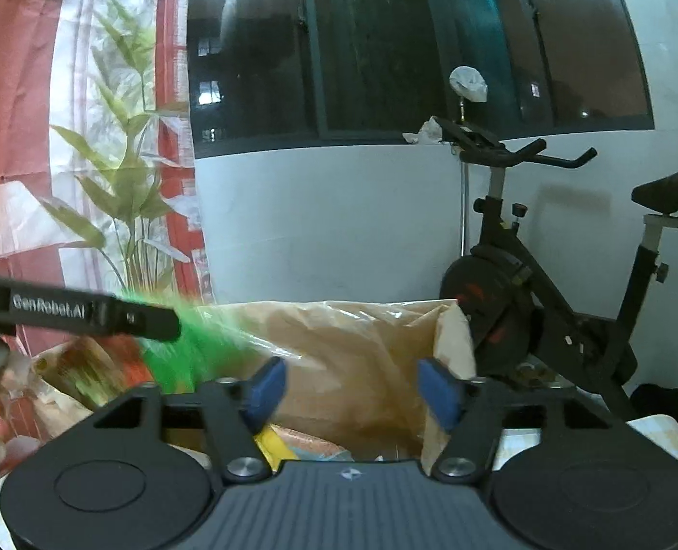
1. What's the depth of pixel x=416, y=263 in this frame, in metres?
1.475 m
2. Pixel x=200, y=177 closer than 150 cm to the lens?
yes
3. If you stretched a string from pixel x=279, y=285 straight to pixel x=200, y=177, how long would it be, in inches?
17.7 in
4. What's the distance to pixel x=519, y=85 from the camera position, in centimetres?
132.8 cm
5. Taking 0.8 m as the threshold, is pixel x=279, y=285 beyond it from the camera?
yes
